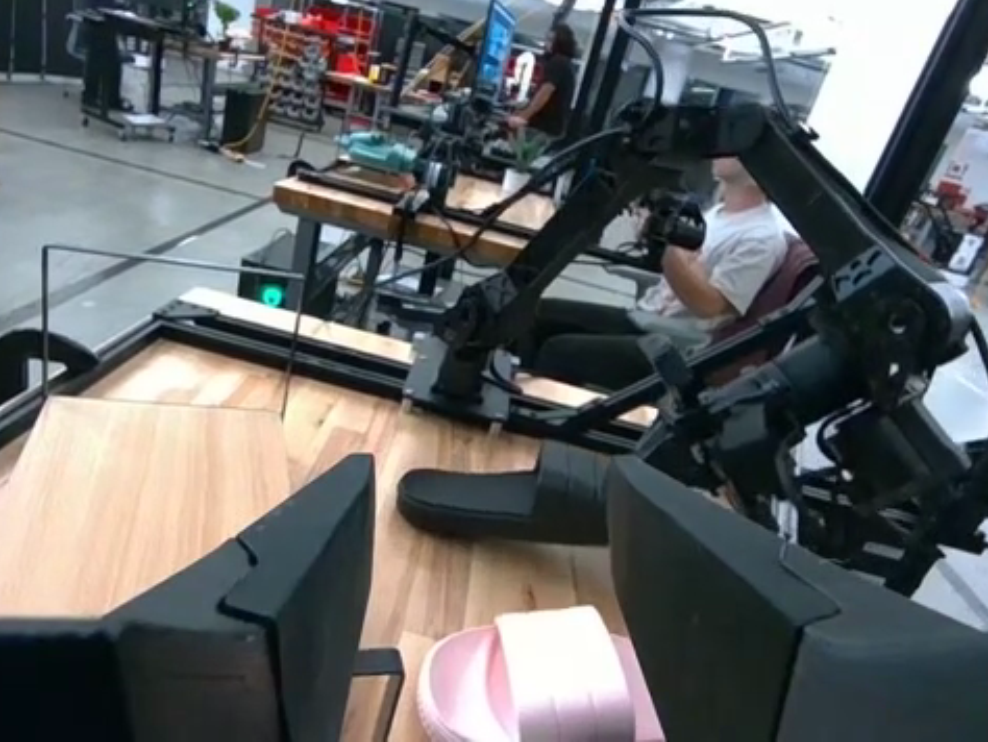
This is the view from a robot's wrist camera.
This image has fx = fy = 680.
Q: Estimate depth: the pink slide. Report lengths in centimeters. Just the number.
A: 41.5
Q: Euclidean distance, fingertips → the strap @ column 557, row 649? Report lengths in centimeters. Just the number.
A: 36.7
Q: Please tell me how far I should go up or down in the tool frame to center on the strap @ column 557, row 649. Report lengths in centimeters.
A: down: 26.0
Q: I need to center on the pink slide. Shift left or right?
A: right
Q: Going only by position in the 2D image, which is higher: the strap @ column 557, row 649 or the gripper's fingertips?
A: the gripper's fingertips
